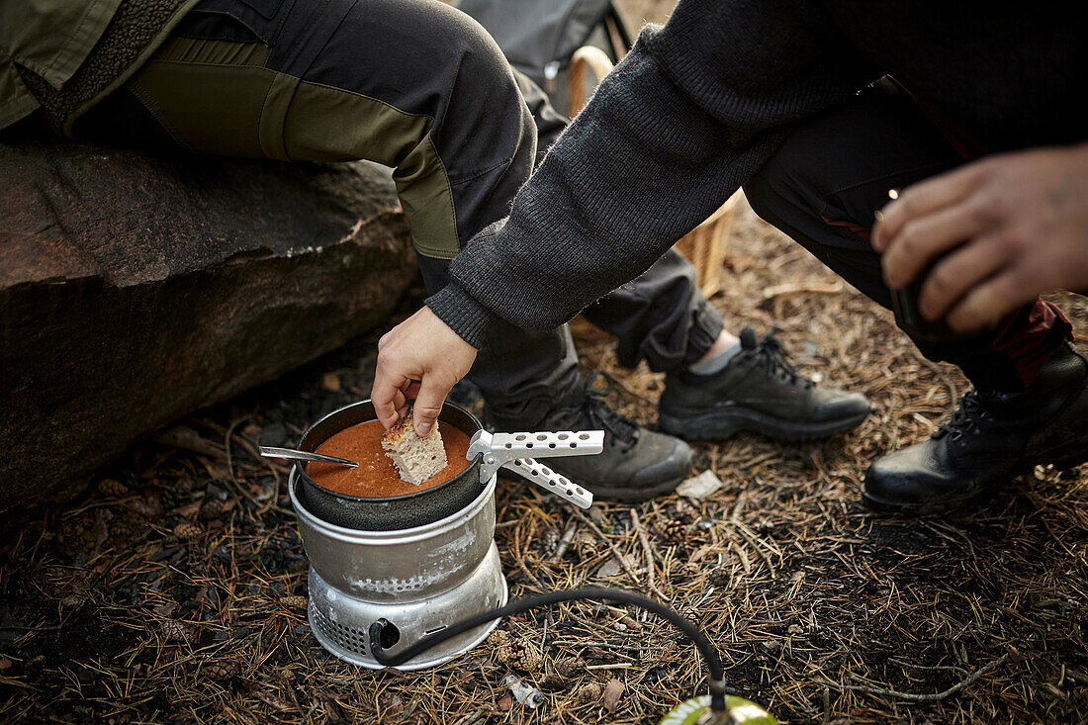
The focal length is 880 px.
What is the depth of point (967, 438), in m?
1.035
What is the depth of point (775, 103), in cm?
79.7
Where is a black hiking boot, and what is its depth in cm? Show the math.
Pixel: (758, 400)
Edges: (662, 396), (868, 404)
Size in pixels = sqrt((868 - 662)^2 + (404 - 396)^2) = 206 px
Actual size: about 28.9 cm
Distance from the camera = focal length * actual size / size in pixels = 880 * 28.9 / 206 = 123.5 cm
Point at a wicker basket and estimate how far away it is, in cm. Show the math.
Pixel: (698, 237)
Edges: (575, 52), (720, 288)
Size in pixels = sqrt((720 - 575)^2 + (288 - 52)^2) = 277 px
Actual size: about 45.2 cm
Distance from the camera = focal length * actual size / size in pixels = 880 * 45.2 / 277 = 143.6 cm
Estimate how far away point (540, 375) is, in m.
1.061
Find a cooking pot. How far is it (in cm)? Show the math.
Pixel: (447, 490)
Edges: (297, 488), (601, 448)
Size in pixels = sqrt((601 - 297)^2 + (488 - 448)^2) = 307 px
Actual size: about 30.4 cm
Distance from the camera = focal length * actual size / size in pixels = 880 * 30.4 / 307 = 87.1 cm
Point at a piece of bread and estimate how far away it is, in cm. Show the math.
Pixel: (414, 451)
Edges: (392, 428), (435, 473)
Size in pixels = sqrt((435 - 392)^2 + (473 - 428)^2) = 62 px
Actual size: about 6.3 cm
Distance from the camera = focal length * actual size / size in pixels = 880 * 6.3 / 62 = 89.4 cm
